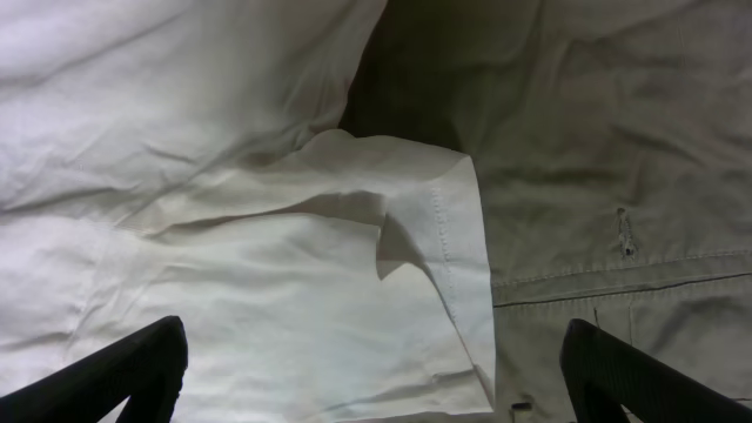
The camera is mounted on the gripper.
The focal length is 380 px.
How far apart sideways are the gripper tips and the white fabric at (307, 250), and in what direction? Measure in inches. -> 1.2 left
find the forward offset of the white fabric at (307, 250) from the fingertips along the gripper's pointing direction
Measure in inches. Leave out the unit. -> 3.3
